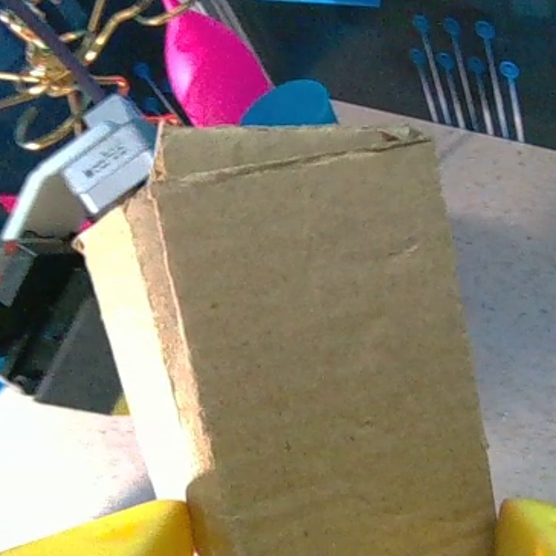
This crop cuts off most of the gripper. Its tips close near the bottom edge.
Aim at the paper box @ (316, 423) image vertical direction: Up.
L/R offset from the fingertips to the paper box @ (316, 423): 0.4 cm left.
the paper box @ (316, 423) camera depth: 8.2 cm.
